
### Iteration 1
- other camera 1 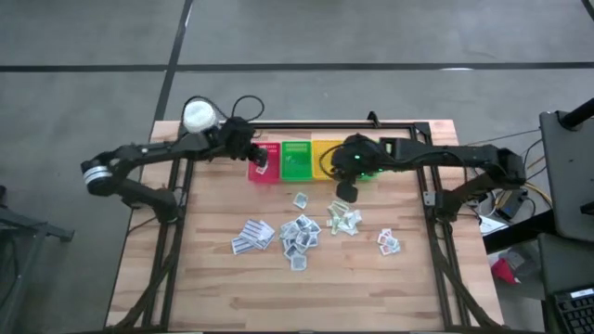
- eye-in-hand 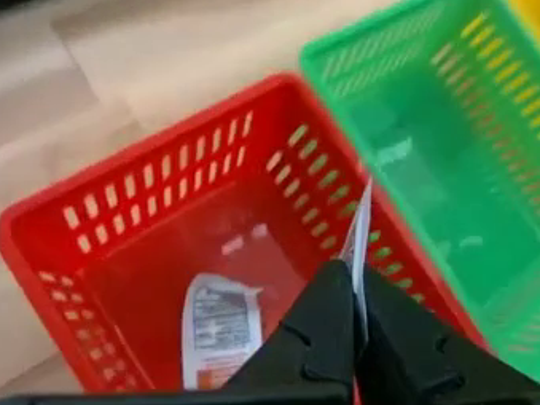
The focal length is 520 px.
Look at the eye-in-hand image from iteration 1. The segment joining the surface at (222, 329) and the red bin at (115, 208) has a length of 6.3 centimeters.

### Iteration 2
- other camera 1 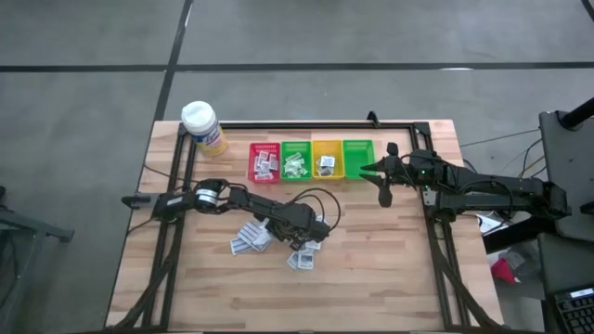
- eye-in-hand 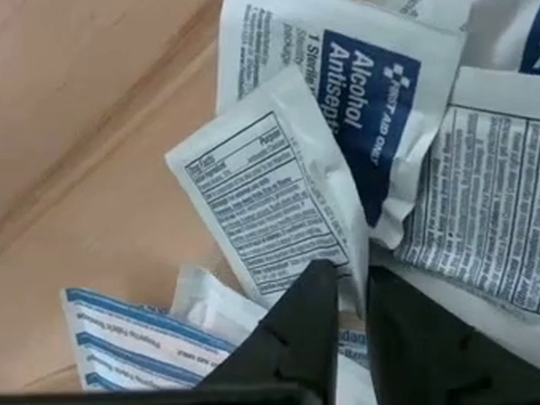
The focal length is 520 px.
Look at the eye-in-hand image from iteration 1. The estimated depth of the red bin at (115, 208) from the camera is 18.7 centimeters.
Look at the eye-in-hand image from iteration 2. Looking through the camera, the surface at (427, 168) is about 9.0 centimeters away.

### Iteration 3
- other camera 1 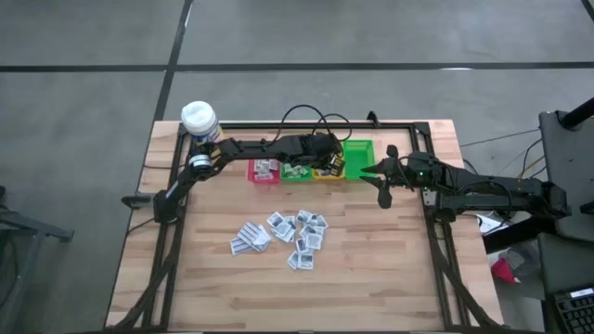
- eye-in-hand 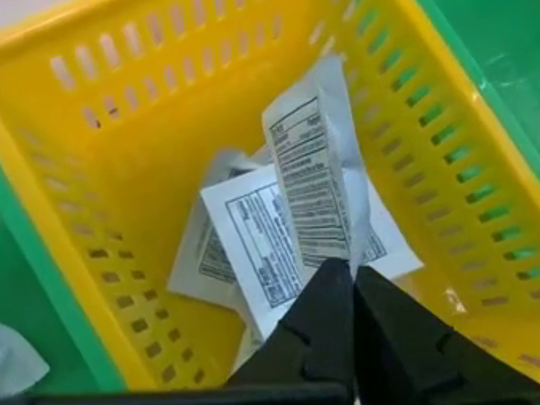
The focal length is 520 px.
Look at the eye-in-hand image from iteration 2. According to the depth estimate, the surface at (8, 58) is 14.1 centimeters from the camera.
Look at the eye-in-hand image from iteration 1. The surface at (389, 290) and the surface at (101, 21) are 20.2 centimeters apart.
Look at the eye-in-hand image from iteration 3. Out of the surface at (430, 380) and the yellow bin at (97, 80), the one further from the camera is the yellow bin at (97, 80).
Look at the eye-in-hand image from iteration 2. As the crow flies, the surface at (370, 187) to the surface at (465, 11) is 3.5 centimeters.
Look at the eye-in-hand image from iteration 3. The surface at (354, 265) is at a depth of 9.8 centimeters.
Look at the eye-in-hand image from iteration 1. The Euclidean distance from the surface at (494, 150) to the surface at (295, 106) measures 13.1 centimeters.
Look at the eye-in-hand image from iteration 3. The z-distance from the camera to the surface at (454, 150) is 15.2 centimeters.
